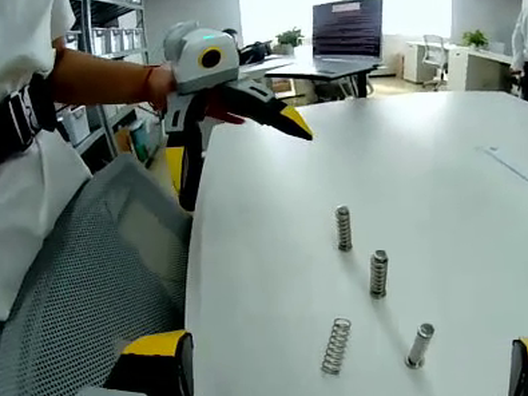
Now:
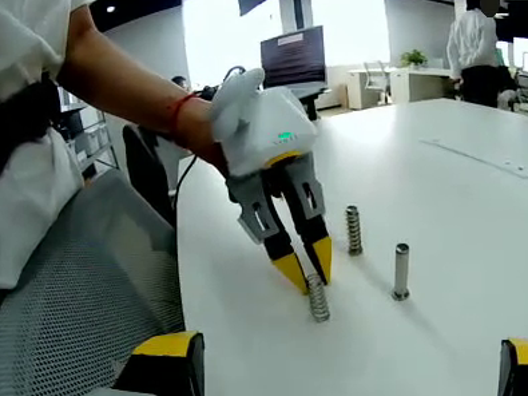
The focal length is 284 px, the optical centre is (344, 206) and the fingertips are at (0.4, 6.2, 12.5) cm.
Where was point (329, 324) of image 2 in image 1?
[338, 379]
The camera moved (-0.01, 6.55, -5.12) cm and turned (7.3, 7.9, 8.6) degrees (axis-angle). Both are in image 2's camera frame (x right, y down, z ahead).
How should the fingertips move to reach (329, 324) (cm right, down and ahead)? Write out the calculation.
Match in image 1: (338, 379)
Lens distortion: too large to triangulate
Depth by eye ~ 23.7 cm
Right of the camera ~ -1.3 cm
Down from the camera ~ 10.5 cm
Offset = (right, down, depth) - fingertips = (-1.3, 10.5, 23.7) - (0.4, 6.2, 12.5) = (-1.7, 4.3, 11.2) cm
If I closed now, would that point be between the fingertips? no
